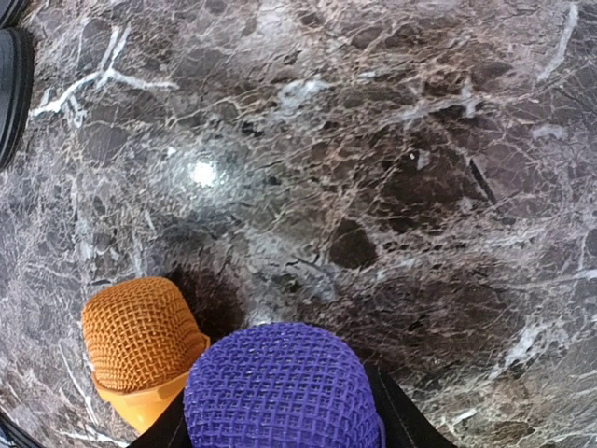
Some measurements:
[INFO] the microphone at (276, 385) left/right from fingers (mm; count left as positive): 3
